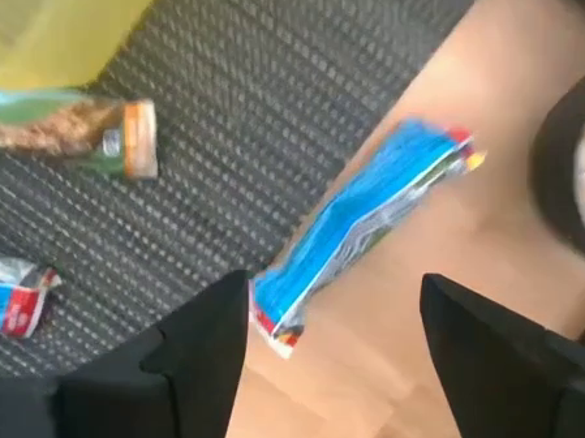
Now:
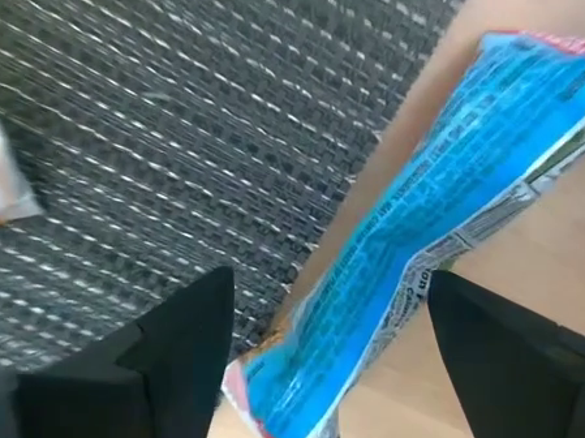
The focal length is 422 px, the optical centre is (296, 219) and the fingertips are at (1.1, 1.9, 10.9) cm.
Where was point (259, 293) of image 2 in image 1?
[269, 243]
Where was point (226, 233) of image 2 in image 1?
[255, 204]
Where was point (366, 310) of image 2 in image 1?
[324, 247]
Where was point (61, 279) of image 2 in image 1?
[156, 217]
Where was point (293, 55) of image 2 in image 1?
[307, 116]
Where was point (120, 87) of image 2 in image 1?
[214, 118]
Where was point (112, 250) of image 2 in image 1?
[189, 205]
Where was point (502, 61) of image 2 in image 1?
[407, 131]
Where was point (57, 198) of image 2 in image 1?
[166, 170]
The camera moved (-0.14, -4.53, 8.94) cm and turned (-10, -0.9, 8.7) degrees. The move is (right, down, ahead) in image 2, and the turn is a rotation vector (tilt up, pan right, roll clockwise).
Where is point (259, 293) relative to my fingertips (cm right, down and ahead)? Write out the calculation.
In image 1: (269, 243)
Lens distortion: small
Corrected for the turn = (269, 243) rotated by (10, 0.9, -8.7) degrees = (274, 173)
Shift in y = 173 - 293 = -120 px
Pixels from centre = 173 - 219 = -46 px
Depth = (focal length * move down - pixels from centre * move ahead) / shift = (422 * (-4.53) - (-46) * 8.94) / (-120) = (-1911.66 - (-411.24)) / (-120) = -1500.42 / (-120) = 12.5 cm
Right of the camera = (x - centre x) * depth / focal length = (259 - 296) * 12.5 / 422 = -1.1 cm
Down from the camera = (y - centre y) * depth / focal length = (293 - 219) * 12.5 / 422 = 2.2 cm
From the fingertips = (right, down, depth) - fingertips = (-1.1, 2.2, 12.5) - (1.1, 1.9, 10.9) = (-2.2, 0.3, 1.6) cm
Would closing now pinch that exact spot? maybe
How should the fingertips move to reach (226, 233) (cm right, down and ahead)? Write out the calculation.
In image 1: (255, 204)
Lens distortion: small
Corrected for the turn = (255, 204) rotated by (10, 0.9, -8.7) degrees = (253, 135)
Shift in y = 135 - 233 = -98 px
Pixels from centre = 135 - 219 = -84 px
Depth = (focal length * move down - pixels from centre * move ahead) / shift = (422 * (-4.53) - (-84) * 8.94) / (-98) = (-1911.66 - (-750.96)) / (-98) = -1160.7 / (-98) = 11.8 cm
Right of the camera = (x - centre x) * depth / focal length = (226 - 296) * 11.8 / 422 = -2.0 cm
Down from the camera = (y - centre y) * depth / focal length = (233 - 219) * 11.8 / 422 = 0.4 cm
From the fingertips = (right, down, depth) - fingertips = (-2.0, 0.4, 11.8) - (1.1, 1.9, 10.9) = (-3.1, -1.5, 0.9) cm
Would closing now pinch that exact spot? maybe
